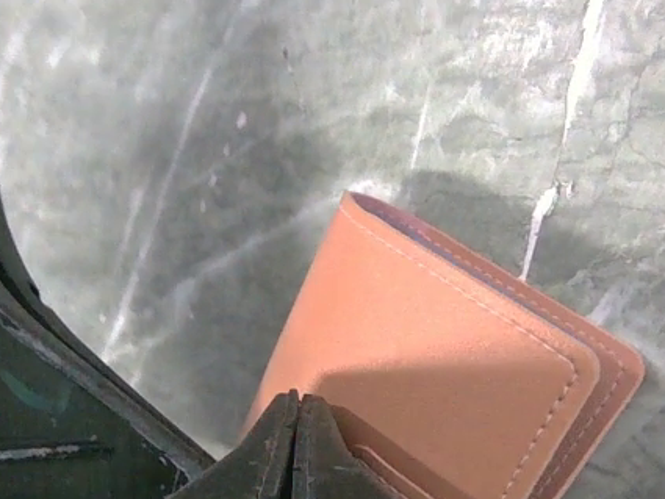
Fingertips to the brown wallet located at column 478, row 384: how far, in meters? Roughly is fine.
My estimate: 0.04 meters.
